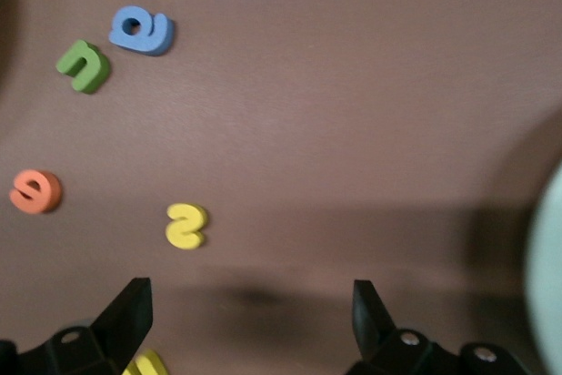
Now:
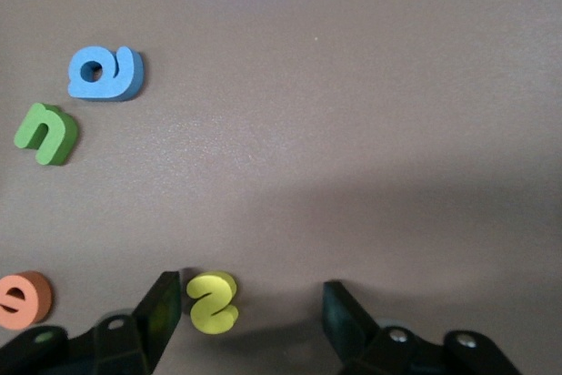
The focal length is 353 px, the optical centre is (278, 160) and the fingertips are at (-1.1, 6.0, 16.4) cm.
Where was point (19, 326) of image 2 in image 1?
[32, 210]
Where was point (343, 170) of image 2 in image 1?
[306, 151]
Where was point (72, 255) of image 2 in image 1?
[82, 166]
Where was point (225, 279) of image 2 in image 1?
[199, 210]
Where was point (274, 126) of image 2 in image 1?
[262, 105]
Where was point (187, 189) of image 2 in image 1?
[186, 137]
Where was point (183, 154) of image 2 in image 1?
[188, 109]
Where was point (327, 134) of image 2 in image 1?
[302, 121]
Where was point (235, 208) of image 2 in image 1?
[219, 160]
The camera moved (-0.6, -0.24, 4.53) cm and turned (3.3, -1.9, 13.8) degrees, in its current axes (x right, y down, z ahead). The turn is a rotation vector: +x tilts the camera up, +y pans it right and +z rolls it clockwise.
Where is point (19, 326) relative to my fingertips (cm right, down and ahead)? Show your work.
In image 1: (32, 210)
Lens distortion: small
Without the rotation = (32, 210) rotated by (-3.3, 1.9, -13.8) degrees = (67, 285)
Parallax in x = 67 - 19 = 48 px
Pixels from centre = 67 - 278 = -211 px
Depth = (focal length * move right - pixels from centre * move ahead) / parallax = (353 * (-0.6) - (-211) * 4.53) / 48 = (-211.8 - (-955.83)) / 48 = 744.03 / 48 = 15.5 cm
Right of the camera: about -11.5 cm
Down from the camera: about 7.4 cm
Offset = (right, down, depth) - fingertips = (-11.5, 7.4, 15.5) - (-1.1, 6.0, 16.4) = (-10.4, 1.4, -0.9) cm
Between the fingers? no
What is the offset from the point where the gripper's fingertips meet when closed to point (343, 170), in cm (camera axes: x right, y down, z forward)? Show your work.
In image 1: (306, 151)
Lens distortion: small
Without the rotation = (306, 151) rotated by (-3.3, 1.9, -13.8) degrees = (317, 163)
Parallax in x = 317 - 343 = -26 px
Pixels from centre = 317 - 278 = 39 px
Depth = (focal length * move right - pixels from centre * move ahead) / parallax = (353 * (-0.6) - 39 * 4.53) / (-26) = (-211.8 - 176.67) / (-26) = -388.47 / (-26) = 14.9 cm
Right of the camera = (x - centre x) * depth / focal length = (343 - 278) * 14.9 / 353 = 2.7 cm
Down from the camera = (y - centre y) * depth / focal length = (170 - 160) * 14.9 / 353 = 0.4 cm
Offset = (right, down, depth) - fingertips = (2.7, 0.4, 14.9) - (-1.1, 6.0, 16.4) = (3.8, -5.6, -1.5) cm
Between the fingers? no
